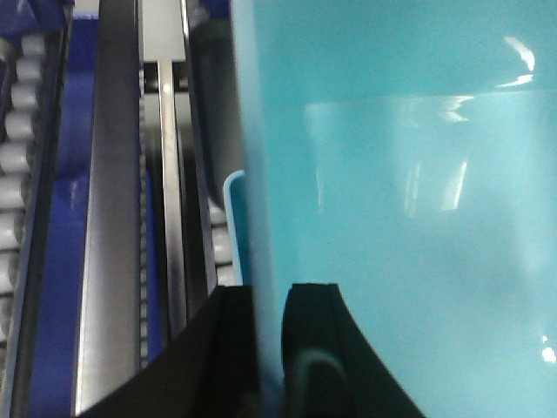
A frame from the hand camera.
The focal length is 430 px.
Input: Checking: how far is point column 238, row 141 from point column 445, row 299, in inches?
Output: Approximately 11.2 in
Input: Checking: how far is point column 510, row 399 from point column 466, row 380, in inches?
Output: Approximately 0.8 in
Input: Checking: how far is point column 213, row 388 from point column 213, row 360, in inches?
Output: Approximately 0.3 in
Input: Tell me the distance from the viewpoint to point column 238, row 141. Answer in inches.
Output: Approximately 17.4 in
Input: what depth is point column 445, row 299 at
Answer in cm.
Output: Approximately 20.1 cm
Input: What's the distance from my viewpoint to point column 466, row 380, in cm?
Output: Approximately 19.6 cm
